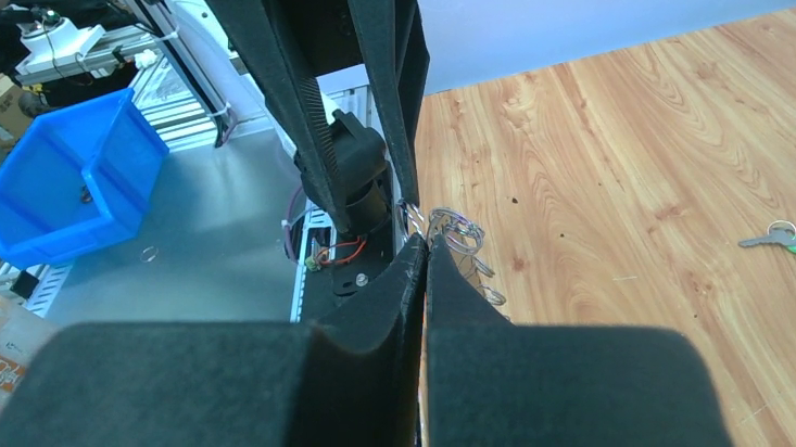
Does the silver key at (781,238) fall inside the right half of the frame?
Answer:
Yes.
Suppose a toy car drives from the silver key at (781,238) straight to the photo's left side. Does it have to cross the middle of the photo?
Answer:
Yes.
